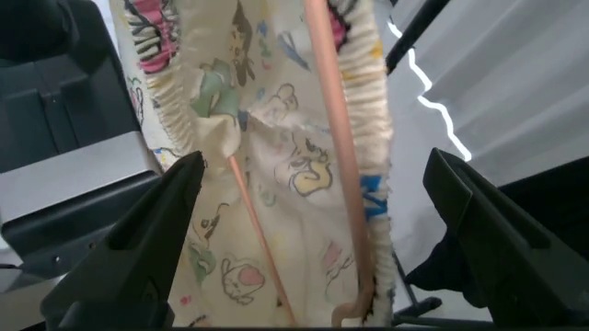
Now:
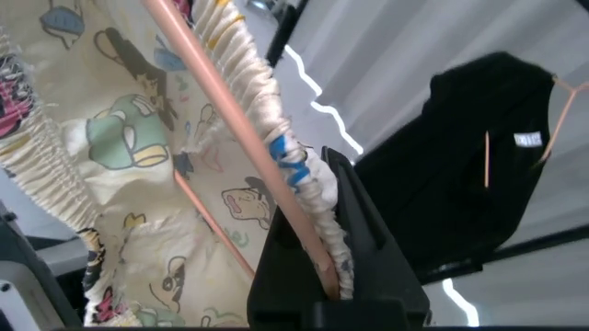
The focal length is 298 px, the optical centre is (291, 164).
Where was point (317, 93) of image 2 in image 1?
[426, 87]
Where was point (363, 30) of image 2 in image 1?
[500, 19]
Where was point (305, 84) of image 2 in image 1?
[415, 75]
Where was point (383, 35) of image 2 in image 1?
[527, 26]
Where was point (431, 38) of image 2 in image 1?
out of view
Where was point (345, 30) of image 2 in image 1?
[475, 18]
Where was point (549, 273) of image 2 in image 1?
out of view
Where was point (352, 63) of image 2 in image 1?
[476, 58]
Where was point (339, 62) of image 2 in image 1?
[460, 54]
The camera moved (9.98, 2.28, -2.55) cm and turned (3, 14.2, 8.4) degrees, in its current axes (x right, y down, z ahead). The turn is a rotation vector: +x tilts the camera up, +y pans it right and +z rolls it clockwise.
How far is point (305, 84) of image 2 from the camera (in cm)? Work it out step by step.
In image 1: (415, 75)
Lens distortion: small
With the camera's turn undone = (415, 75) rotated by (-3, -14.2, -8.4) degrees = (322, 86)
Shift in x = 322 − 305 = 17 px
Pixels from centre = 322 − 291 = 31 px
Depth = (focal length × move right − pixels from centre × move ahead) ÷ shift = (298 × 9.98 − 31 × (-2.55)) ÷ 17 = (2974.04 − (-79.05)) ÷ 17 = 3053.09 ÷ 17 = 179.6 cm
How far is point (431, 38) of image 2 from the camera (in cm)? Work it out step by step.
In image 1: out of view, so can't triangulate
Estimated depth ≈ 121.0 cm
